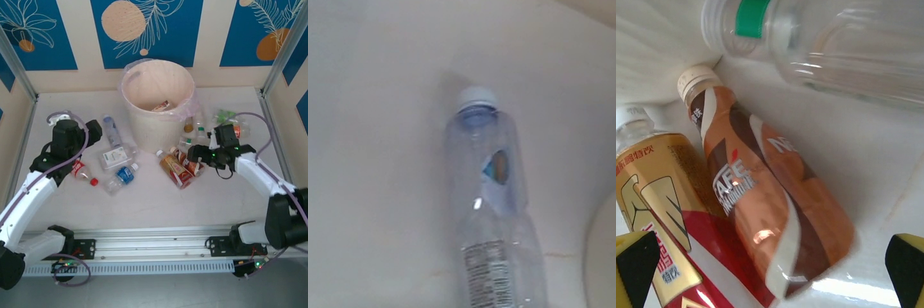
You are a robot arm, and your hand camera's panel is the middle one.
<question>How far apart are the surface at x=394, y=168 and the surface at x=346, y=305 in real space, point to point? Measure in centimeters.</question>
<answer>approx. 10.2cm</answer>
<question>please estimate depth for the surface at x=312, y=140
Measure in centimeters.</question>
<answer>approx. 36.0cm</answer>
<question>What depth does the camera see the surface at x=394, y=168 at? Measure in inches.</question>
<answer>approx. 14.6in</answer>
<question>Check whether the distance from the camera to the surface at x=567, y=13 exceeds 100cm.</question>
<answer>no</answer>
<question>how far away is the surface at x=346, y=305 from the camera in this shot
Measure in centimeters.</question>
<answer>approx. 31.5cm</answer>
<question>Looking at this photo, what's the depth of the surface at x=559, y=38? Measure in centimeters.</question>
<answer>approx. 50.3cm</answer>
